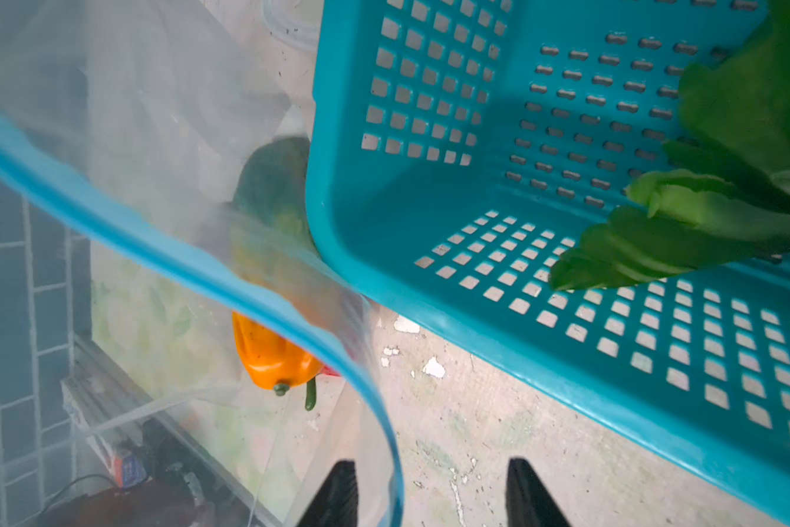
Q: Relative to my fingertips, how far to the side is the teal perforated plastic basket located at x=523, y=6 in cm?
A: 5.5 to the right
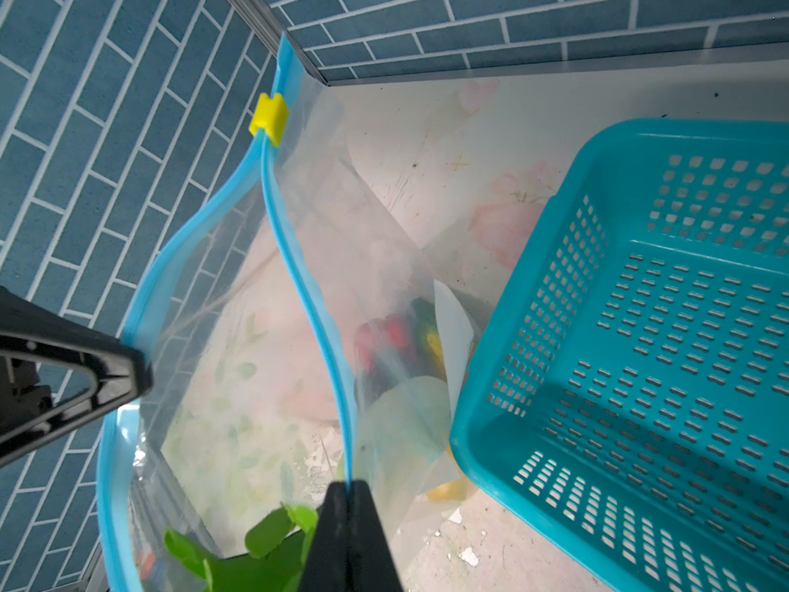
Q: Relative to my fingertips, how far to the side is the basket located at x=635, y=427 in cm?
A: 23.9 to the right
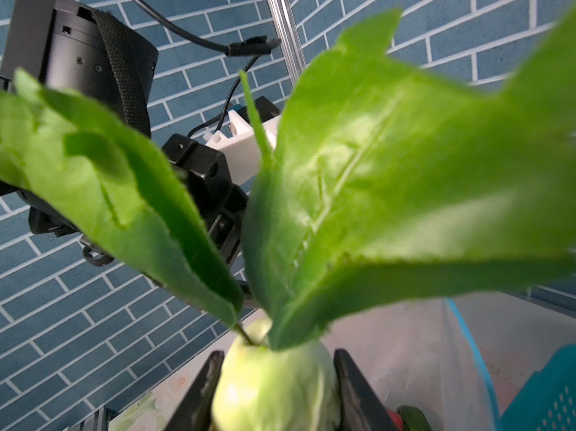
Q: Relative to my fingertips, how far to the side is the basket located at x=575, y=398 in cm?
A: 30.3 to the right
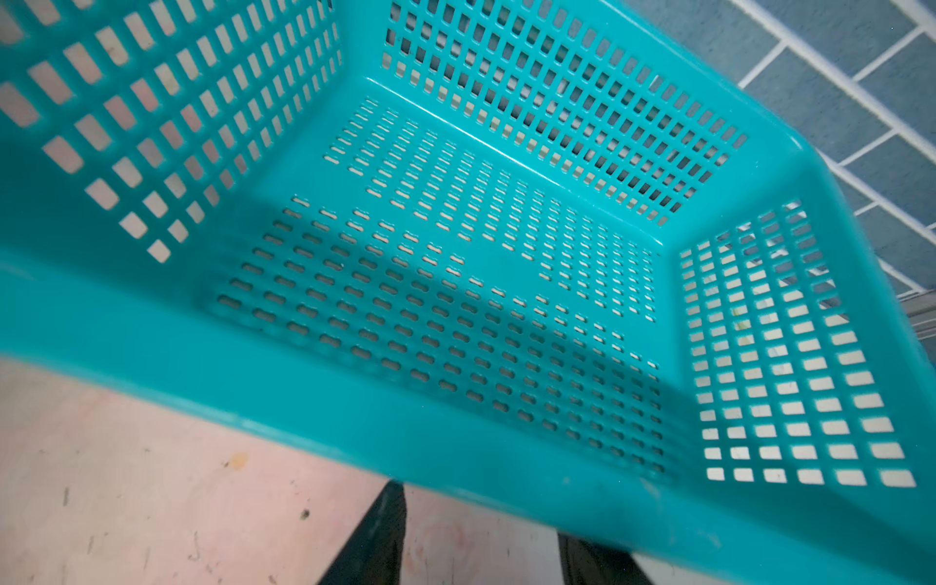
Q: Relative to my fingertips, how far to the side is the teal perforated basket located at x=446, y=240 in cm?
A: 1.5 to the left
